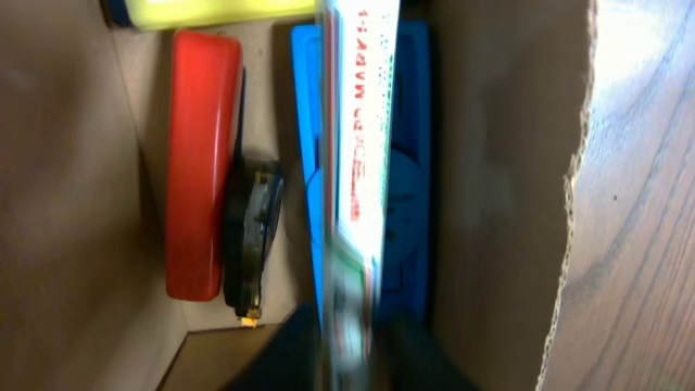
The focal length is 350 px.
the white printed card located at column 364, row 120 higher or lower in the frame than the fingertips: higher
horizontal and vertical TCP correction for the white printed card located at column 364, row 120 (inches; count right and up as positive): [+0.1, +2.2]
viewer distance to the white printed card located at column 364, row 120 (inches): 2.6
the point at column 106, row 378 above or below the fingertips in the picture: below
